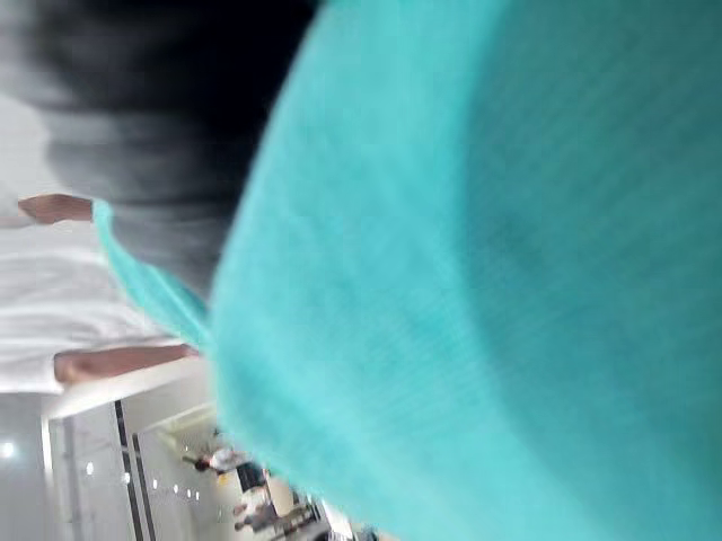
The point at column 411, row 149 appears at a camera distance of 49 millimetres.
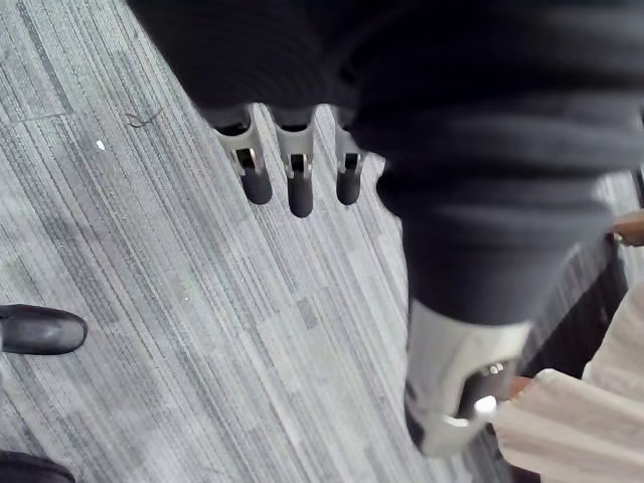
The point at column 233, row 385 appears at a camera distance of 584 millimetres.
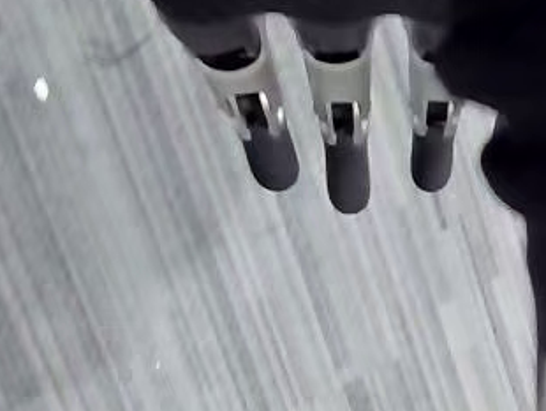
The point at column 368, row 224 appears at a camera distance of 682 millimetres.
